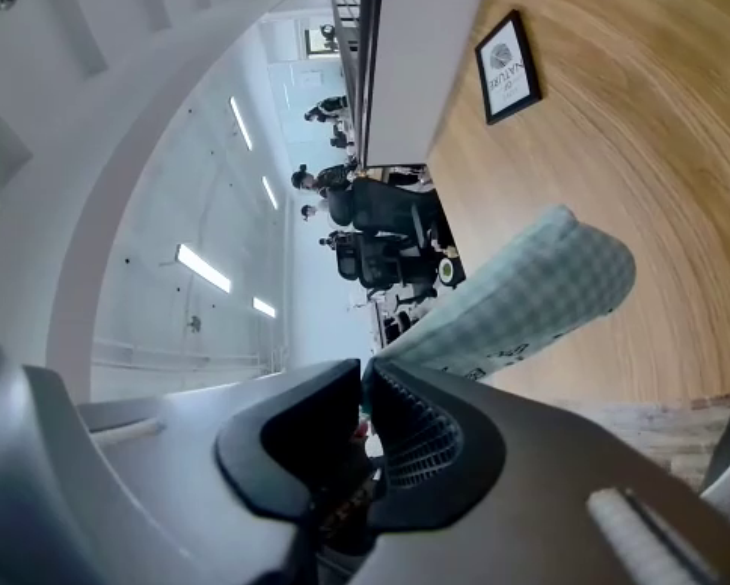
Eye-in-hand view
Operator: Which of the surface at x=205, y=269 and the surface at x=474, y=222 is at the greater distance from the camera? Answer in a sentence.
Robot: Comparing the surface at x=474, y=222 and the surface at x=205, y=269, the more distant object is the surface at x=205, y=269.
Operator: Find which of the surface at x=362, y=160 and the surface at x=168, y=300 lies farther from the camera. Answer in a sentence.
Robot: Looking at the surface at x=362, y=160 and the surface at x=168, y=300, the one further back is the surface at x=168, y=300.
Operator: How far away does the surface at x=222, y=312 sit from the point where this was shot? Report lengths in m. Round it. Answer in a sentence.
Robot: From the lens, the surface at x=222, y=312 is about 4.3 metres away.
